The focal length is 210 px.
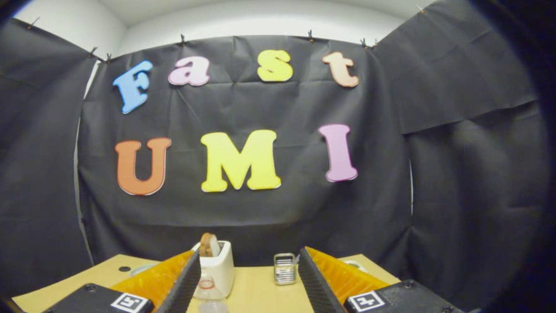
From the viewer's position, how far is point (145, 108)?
964mm

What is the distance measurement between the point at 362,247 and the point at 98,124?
64.86 inches

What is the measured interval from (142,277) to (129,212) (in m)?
0.978

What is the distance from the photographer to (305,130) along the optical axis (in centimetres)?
97.1

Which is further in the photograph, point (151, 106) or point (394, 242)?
point (151, 106)

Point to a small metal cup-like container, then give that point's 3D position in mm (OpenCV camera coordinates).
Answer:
[285,268], at (36, 412, 580)

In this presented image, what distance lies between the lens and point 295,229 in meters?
0.819

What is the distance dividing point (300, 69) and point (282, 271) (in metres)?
1.140

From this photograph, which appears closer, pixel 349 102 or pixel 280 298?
pixel 280 298

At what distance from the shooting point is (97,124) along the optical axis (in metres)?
0.885

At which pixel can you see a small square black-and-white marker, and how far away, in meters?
[130,302], 0.046 meters

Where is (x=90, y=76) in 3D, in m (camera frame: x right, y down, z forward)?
(-1.325, -0.740, 0.931)

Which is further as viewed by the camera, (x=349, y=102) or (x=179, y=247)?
(x=349, y=102)

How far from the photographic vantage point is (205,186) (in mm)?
849

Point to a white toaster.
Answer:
(220, 263)

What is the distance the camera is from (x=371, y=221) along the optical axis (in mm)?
862

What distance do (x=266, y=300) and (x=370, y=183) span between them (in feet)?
2.384

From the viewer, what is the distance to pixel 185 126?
942mm

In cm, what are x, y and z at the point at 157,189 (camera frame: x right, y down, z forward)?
(-55.7, 17.0, 83.3)

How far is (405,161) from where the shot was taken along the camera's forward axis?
0.956m
